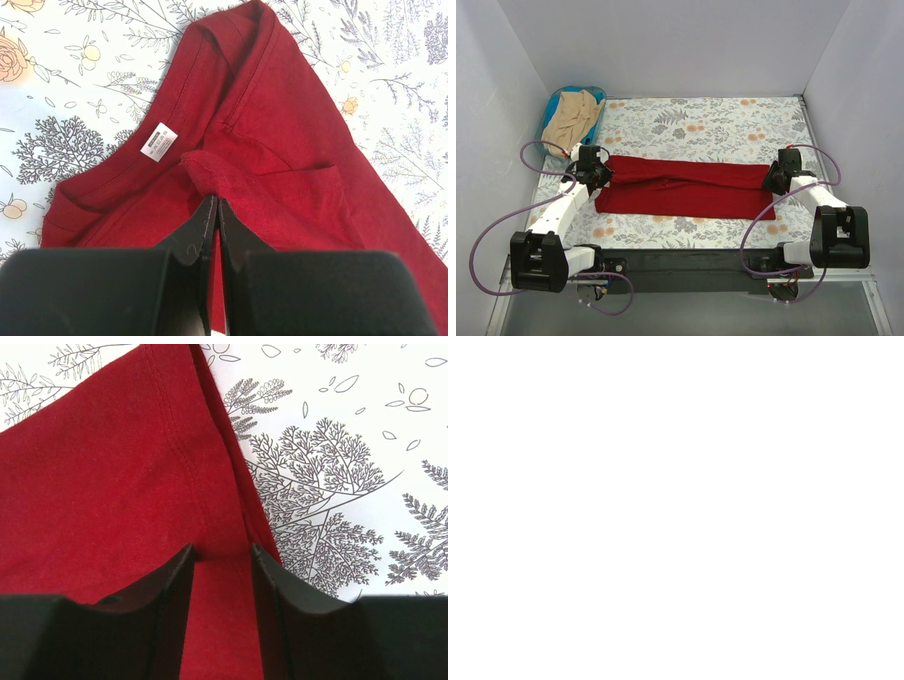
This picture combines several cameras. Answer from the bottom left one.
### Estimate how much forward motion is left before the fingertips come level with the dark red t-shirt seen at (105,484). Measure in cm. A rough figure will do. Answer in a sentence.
Measured along the approach axis, the fingertips are short of the dark red t-shirt seen at (105,484) by 4 cm.

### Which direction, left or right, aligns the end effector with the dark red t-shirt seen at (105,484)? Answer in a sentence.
The dark red t-shirt seen at (105,484) is positioned to the gripper's left.

